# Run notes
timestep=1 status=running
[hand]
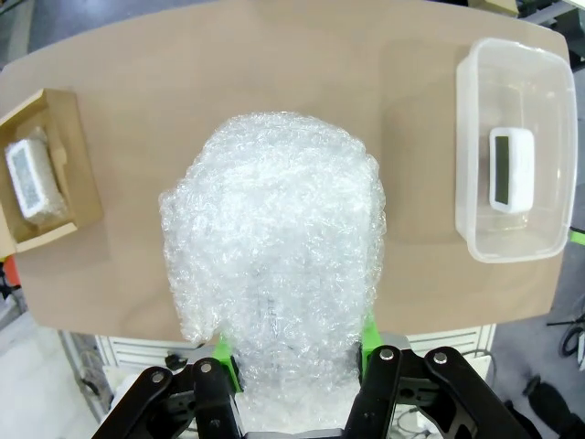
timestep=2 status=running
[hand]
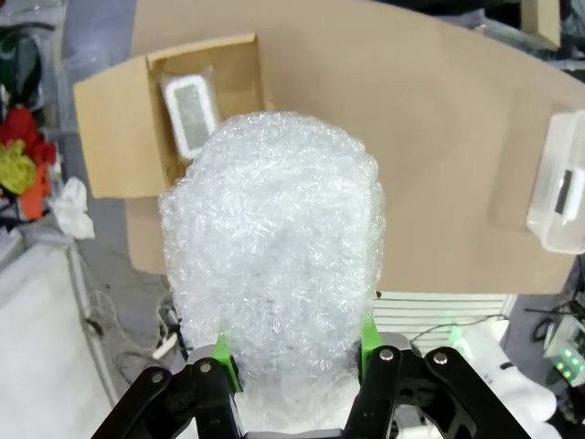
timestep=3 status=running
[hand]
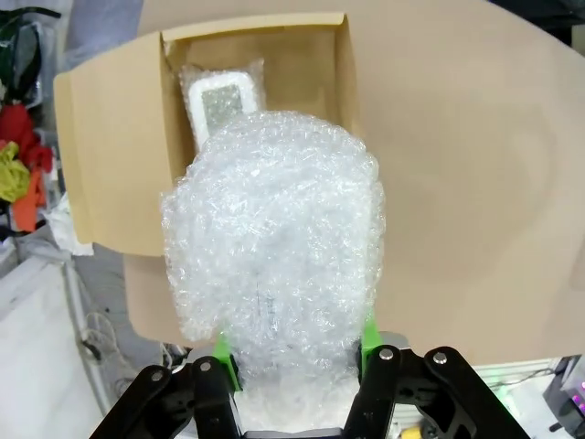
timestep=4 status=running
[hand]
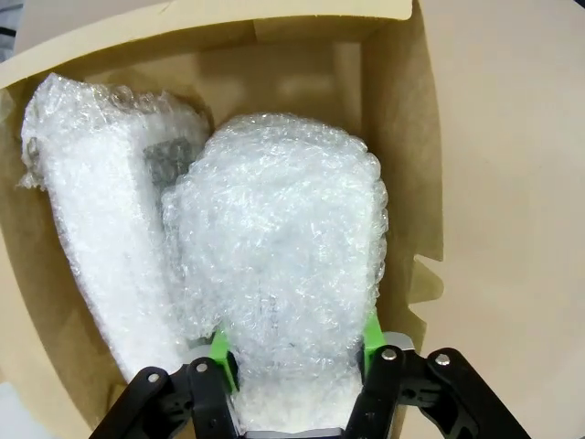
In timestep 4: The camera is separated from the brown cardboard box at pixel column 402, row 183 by 14 centimeters.
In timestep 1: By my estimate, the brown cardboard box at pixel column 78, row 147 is 48 centimeters from the camera.
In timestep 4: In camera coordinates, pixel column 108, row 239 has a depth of 11 centimeters.
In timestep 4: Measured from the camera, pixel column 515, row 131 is 19 centimeters away.
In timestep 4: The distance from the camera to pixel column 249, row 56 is 17 centimeters.
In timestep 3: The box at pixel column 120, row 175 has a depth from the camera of 34 centimeters.
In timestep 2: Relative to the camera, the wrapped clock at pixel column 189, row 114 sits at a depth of 51 centimeters.
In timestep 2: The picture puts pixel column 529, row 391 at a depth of 67 centimeters.
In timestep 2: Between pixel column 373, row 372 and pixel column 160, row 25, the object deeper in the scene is pixel column 160, row 25.
